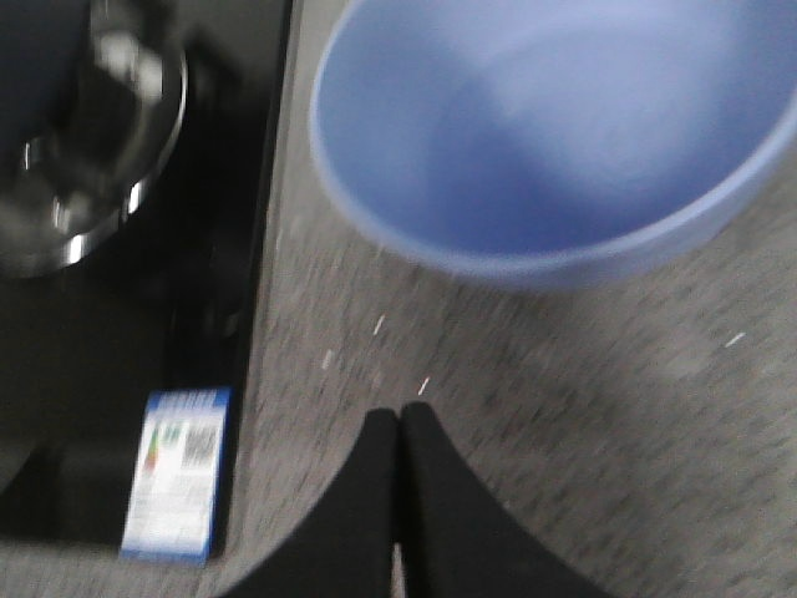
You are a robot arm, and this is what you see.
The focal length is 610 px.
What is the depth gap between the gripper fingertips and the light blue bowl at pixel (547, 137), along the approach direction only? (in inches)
Approx. 5.7 in
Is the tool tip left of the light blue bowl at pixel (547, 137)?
Yes
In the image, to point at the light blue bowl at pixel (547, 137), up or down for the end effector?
Up
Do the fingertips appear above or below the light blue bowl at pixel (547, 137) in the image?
Below
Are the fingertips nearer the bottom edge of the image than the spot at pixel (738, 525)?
No
